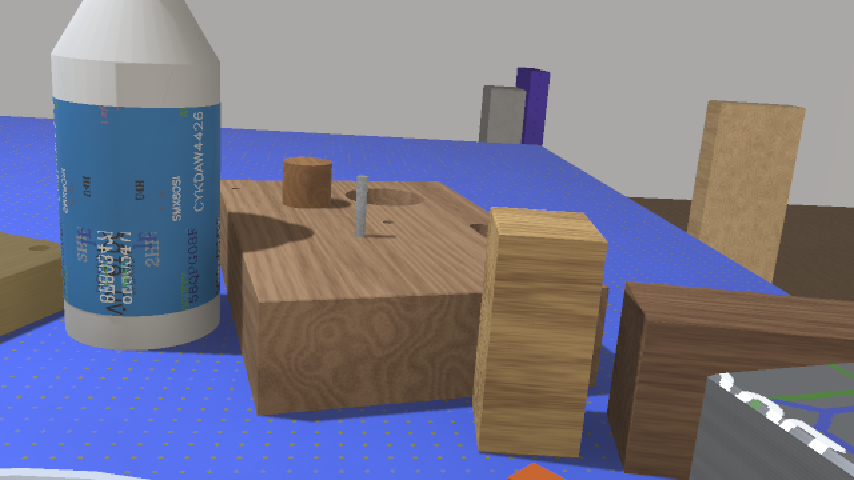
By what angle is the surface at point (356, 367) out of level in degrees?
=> 90 degrees
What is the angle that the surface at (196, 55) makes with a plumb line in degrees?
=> 31 degrees
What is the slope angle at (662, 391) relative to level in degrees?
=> 90 degrees
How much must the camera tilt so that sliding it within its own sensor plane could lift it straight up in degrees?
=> 15 degrees
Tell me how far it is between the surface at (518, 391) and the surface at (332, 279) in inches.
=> 3.3 inches
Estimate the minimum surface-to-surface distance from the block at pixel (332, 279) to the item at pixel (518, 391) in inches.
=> 0.2 inches
